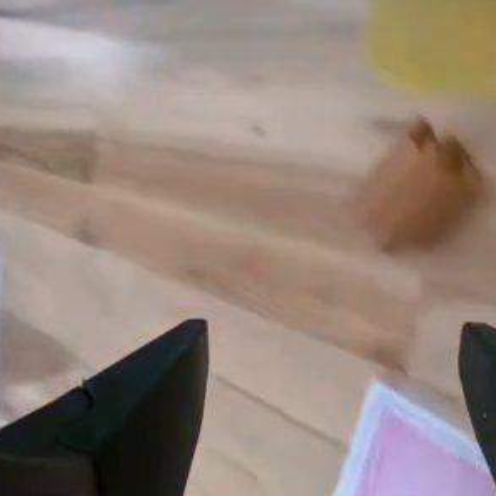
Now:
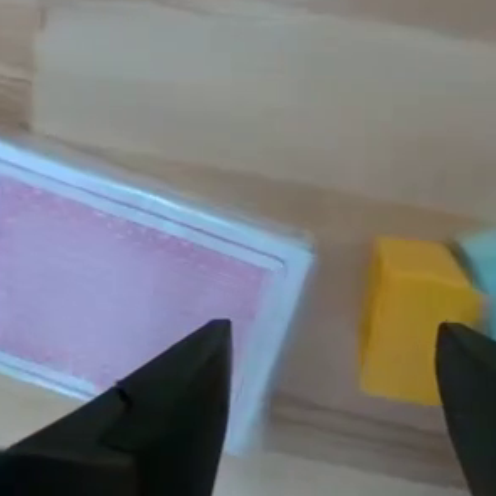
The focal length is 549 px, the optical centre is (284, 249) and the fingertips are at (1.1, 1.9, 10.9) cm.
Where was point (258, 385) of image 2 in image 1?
out of view
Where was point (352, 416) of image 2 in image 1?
out of view
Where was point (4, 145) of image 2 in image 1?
[389, 390]
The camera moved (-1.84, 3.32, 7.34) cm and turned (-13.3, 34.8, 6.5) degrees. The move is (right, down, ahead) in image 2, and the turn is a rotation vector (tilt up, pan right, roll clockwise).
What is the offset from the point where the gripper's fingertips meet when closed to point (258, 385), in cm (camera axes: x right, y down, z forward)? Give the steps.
Same point in image 1: out of view, so can't triangulate
Depth by eye ~ 14.6 cm
Right of the camera = (x - centre x) * depth / focal length = (258 - 284) * 14.6 / 549 = -0.7 cm
Down from the camera = (y - centre y) * depth / focal length = (385 - 249) * 14.6 / 549 = 3.6 cm
Offset = (right, down, depth) - fingertips = (-0.7, 3.6, 14.6) - (1.1, 1.9, 10.9) = (-1.8, 1.7, 3.7) cm
Between the fingers? no
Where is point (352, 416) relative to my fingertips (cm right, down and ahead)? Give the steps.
Same point in image 1: out of view, so can't triangulate
Depth by eye ~ 16.8 cm
Right of the camera = (x - centre x) * depth / focal length = (352 - 284) * 16.8 / 549 = 2.1 cm
Down from the camera = (y - centre y) * depth / focal length = (416 - 249) * 16.8 / 549 = 5.1 cm
Offset = (right, down, depth) - fingertips = (2.1, 5.1, 16.8) - (1.1, 1.9, 10.9) = (1.0, 3.2, 5.9) cm
Between the fingers? no
